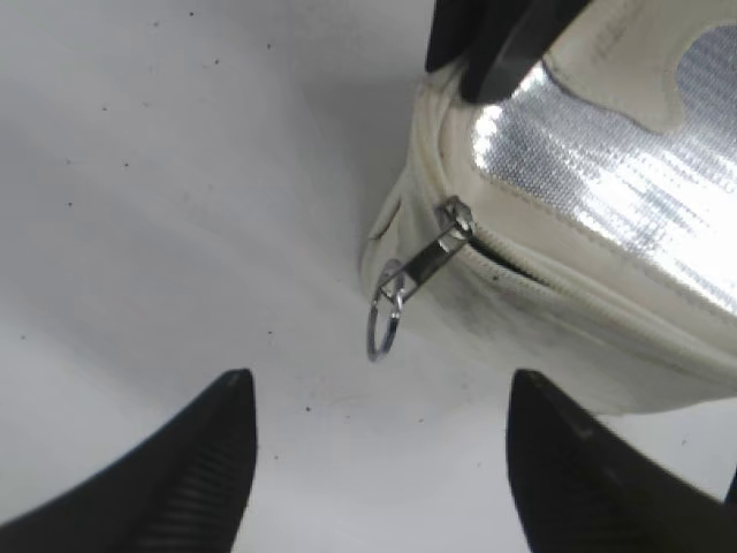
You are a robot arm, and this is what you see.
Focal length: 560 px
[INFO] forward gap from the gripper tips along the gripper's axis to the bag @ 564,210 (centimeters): 4.9
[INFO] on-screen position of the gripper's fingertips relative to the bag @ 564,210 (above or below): below
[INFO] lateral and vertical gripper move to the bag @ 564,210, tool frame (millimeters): right: 50 / up: 33
